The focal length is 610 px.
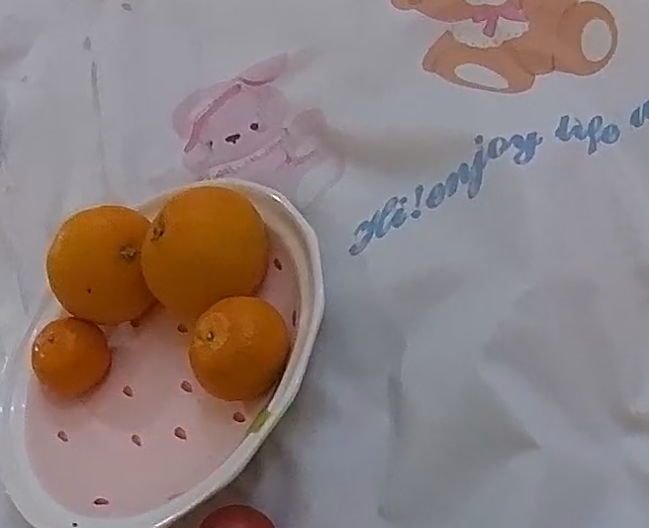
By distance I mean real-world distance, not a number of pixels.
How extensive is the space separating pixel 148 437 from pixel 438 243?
162 mm

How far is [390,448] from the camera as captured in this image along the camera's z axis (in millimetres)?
217

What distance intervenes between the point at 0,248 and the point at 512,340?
1.208 ft

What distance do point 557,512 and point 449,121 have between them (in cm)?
17.7

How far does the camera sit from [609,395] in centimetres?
18.9

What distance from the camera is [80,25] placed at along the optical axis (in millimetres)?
576

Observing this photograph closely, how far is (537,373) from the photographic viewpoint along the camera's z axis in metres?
0.197

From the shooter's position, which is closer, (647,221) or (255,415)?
(647,221)

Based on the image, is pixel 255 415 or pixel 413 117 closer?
pixel 255 415

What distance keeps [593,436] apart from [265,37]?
0.327 m

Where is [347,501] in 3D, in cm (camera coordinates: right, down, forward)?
(0.9, 8.7, 21.3)

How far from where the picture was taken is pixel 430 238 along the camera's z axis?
0.251 meters

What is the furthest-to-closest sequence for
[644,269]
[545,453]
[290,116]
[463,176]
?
[290,116]
[463,176]
[644,269]
[545,453]

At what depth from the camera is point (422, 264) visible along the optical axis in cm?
24.7

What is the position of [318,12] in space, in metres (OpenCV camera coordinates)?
(-0.003, -0.169, 0.384)

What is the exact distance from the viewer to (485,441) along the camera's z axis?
19.4 centimetres

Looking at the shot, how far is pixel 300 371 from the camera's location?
228mm
